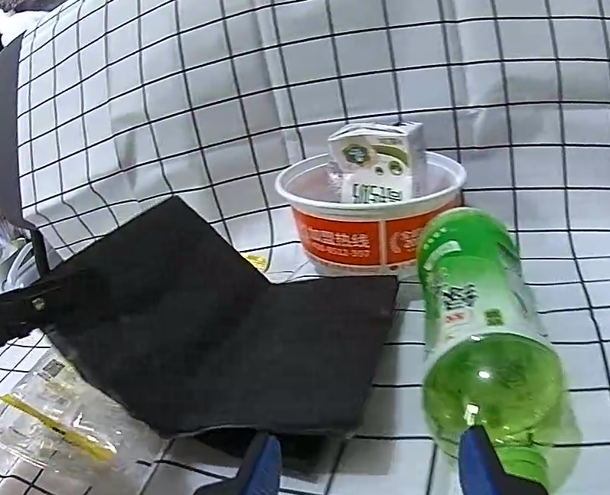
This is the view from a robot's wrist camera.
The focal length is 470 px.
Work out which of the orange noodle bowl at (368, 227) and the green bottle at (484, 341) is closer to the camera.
green bottle
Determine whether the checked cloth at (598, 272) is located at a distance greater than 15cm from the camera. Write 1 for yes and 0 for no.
1
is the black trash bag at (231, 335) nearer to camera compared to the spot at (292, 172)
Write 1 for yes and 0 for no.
1
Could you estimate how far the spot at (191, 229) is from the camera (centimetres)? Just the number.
31.8
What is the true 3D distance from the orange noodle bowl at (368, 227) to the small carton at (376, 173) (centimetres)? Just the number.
5.9
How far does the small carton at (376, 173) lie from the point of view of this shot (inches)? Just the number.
13.9
